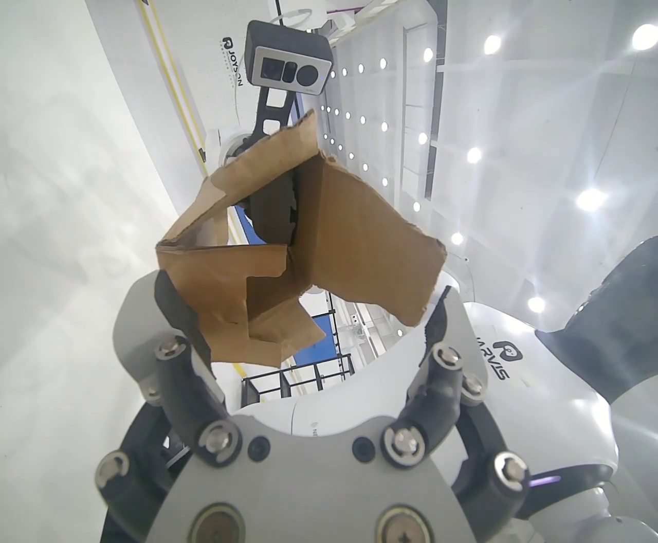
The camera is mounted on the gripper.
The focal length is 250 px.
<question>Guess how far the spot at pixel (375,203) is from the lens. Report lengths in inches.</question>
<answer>3.7 inches</answer>
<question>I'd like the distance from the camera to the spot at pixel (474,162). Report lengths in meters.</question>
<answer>3.866 meters</answer>
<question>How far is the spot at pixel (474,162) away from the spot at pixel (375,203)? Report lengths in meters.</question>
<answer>4.912 meters</answer>
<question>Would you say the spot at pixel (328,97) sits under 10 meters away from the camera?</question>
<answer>Yes</answer>
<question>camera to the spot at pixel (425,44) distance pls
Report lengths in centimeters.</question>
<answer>392.3 centimeters</answer>
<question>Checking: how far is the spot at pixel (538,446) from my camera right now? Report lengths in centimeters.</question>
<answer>25.3 centimeters</answer>
